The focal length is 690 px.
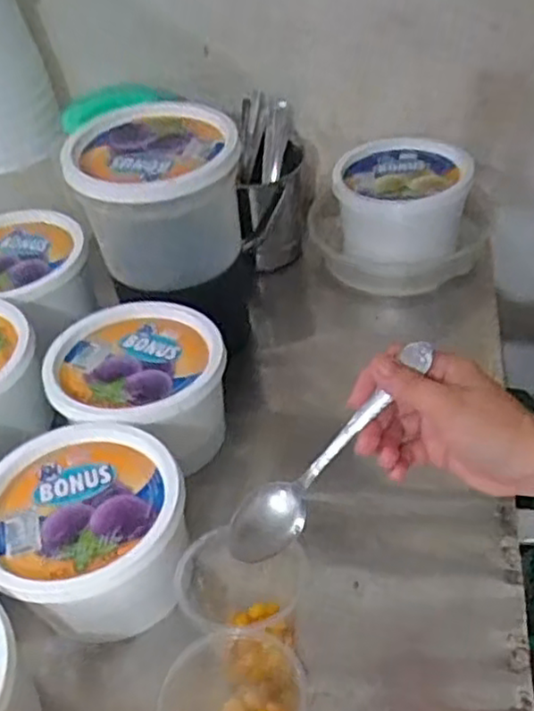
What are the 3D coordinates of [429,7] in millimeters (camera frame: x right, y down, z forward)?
(209, -425, 978)

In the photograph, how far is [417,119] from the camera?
3.787 feet

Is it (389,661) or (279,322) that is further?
(279,322)

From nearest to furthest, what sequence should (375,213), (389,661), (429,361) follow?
(429,361), (389,661), (375,213)

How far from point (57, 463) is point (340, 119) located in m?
0.737

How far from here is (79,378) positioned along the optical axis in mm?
701

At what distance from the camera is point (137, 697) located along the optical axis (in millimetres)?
558

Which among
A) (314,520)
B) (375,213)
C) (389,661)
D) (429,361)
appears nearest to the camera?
(429,361)

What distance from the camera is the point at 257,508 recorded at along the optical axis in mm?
435

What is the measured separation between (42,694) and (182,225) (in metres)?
0.466

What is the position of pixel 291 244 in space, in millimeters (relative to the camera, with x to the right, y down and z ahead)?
(37, -143, 1013)

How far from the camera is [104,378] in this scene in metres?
0.698

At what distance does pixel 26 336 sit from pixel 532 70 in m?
0.899

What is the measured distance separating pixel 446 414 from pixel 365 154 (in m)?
0.740

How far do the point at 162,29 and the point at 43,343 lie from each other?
1.636 feet

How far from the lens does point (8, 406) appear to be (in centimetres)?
73.5

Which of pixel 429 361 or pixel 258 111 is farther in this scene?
pixel 258 111

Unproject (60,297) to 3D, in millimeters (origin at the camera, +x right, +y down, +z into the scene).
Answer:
(-240, -59, 860)

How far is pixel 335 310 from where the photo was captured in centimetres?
100.5

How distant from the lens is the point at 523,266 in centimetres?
121.8

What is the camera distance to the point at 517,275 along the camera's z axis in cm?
122.8

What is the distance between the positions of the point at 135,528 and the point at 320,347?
0.416m
